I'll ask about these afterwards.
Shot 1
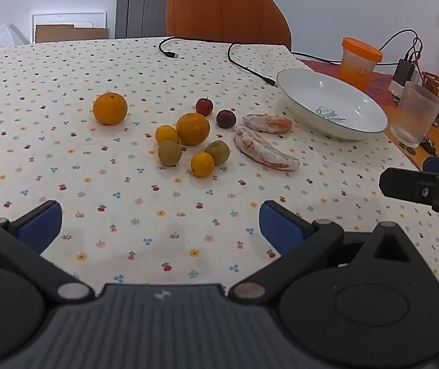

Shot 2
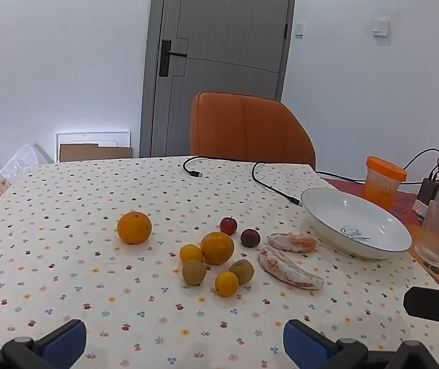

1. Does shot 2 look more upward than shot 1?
Yes.
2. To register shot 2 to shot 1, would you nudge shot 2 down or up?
Up.
